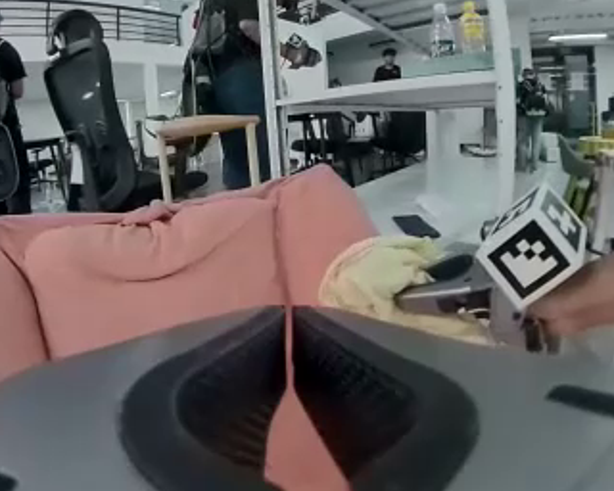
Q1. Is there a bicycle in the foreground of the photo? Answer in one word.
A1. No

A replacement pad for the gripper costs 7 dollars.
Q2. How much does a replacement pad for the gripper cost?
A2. 7 dollars

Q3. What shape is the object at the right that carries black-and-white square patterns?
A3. A cube

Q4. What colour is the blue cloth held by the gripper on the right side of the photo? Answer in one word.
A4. Yellow

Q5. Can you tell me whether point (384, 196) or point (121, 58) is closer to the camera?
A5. point (384, 196)

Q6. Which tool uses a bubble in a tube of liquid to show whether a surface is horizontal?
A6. A spirit level

